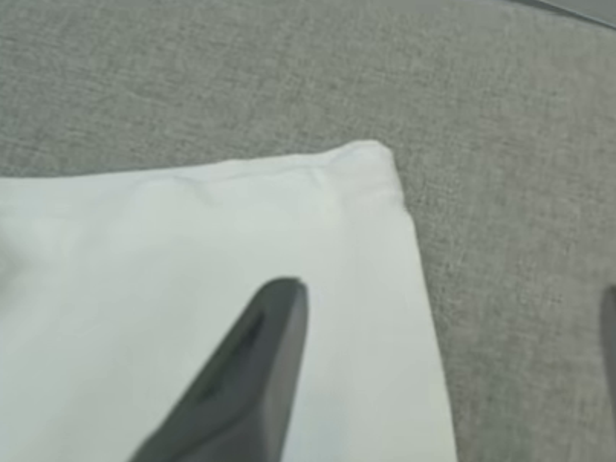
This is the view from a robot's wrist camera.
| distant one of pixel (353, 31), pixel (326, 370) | pixel (353, 31) |
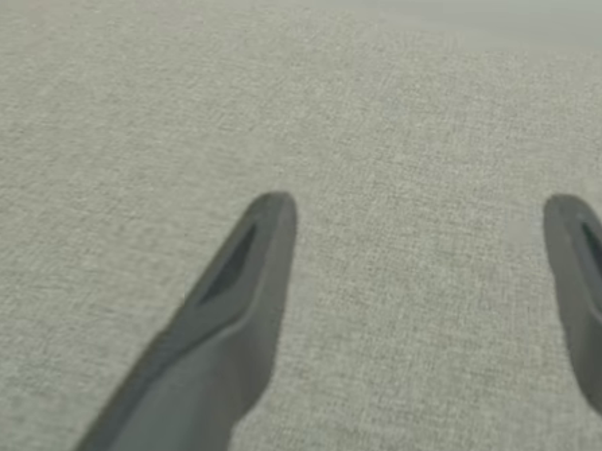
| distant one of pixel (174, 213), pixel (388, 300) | pixel (174, 213) |
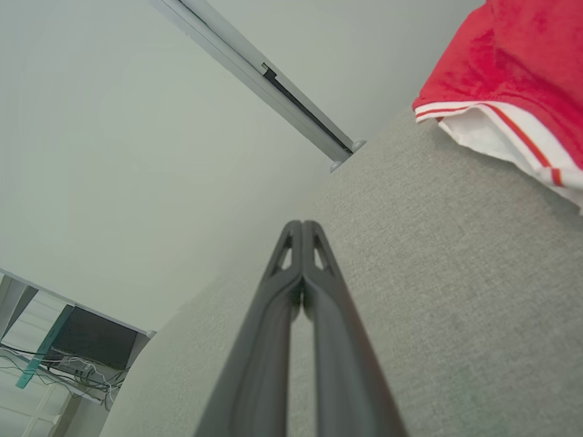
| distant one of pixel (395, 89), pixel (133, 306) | pixel (133, 306) |
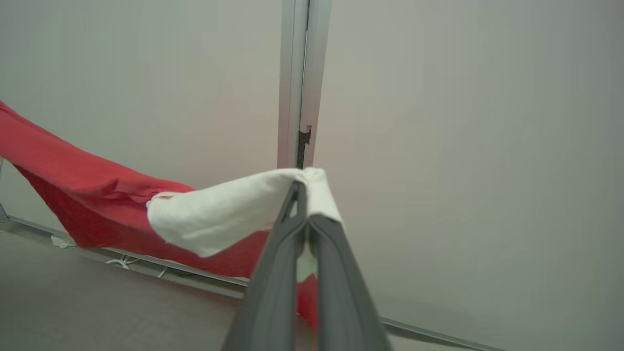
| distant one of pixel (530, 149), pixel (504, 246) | pixel (504, 246) |
